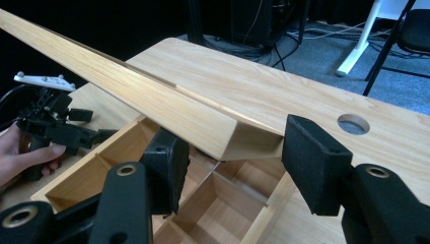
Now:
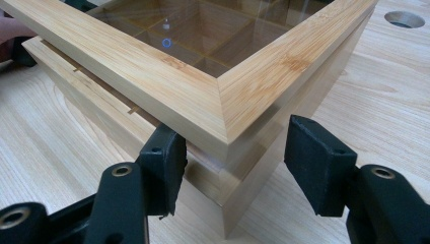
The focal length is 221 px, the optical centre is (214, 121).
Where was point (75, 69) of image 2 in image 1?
hidden
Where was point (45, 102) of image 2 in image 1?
hidden
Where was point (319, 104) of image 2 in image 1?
[272, 228]
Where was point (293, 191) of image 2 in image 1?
out of view
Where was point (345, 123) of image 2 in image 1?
out of view
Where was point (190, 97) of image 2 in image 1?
out of view
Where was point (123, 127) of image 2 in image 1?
out of view
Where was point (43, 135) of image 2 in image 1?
out of view
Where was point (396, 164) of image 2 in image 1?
out of view
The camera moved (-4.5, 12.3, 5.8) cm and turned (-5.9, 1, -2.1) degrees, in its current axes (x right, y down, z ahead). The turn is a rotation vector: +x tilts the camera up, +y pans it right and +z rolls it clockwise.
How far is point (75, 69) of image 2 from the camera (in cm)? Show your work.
Match in image 1: hidden, so can't triangulate
Depth by eye ≈ 16.9 cm
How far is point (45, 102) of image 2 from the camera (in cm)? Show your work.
Match in image 1: hidden, so can't triangulate
Depth by eye ≈ 25.7 cm
